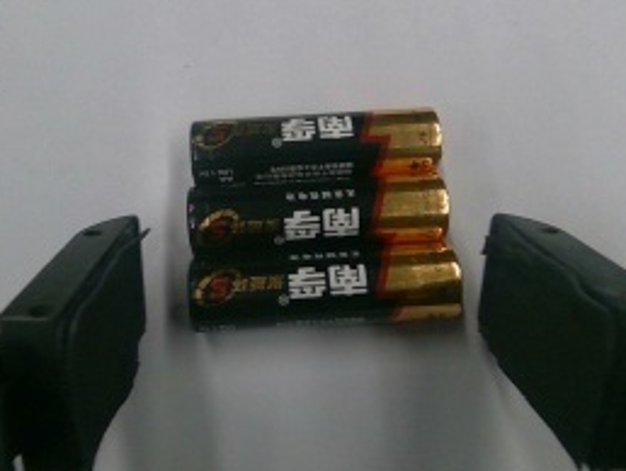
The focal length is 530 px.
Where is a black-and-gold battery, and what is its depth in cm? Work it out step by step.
Position in the image: (372, 212)
Edges: (187, 220), (447, 210)
Size in the image = sqrt((447 - 187)^2 + (220 - 210)^2) = 260 px
True size: about 4.8 cm
Depth = focal length * true size / size in the image = 530 * 4.8 / 260 = 9.8 cm
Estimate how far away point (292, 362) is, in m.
0.102
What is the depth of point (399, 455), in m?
0.097
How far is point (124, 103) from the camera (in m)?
0.121
